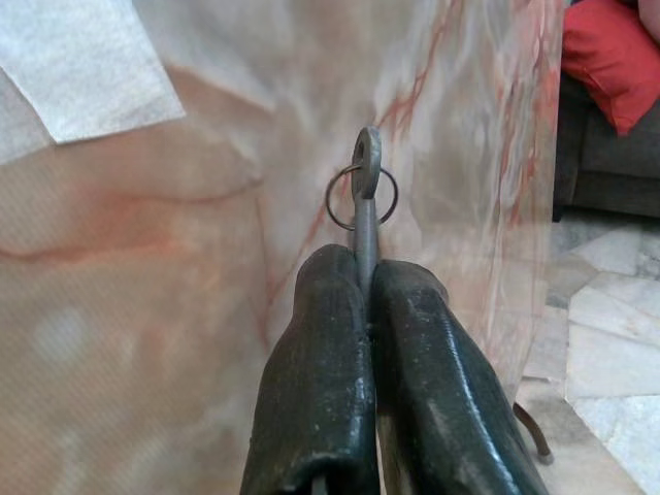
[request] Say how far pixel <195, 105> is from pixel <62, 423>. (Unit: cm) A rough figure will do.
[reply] 8 cm
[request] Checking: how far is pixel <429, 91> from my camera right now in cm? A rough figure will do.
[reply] 23 cm
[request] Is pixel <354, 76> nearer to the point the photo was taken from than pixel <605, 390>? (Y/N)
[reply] Y
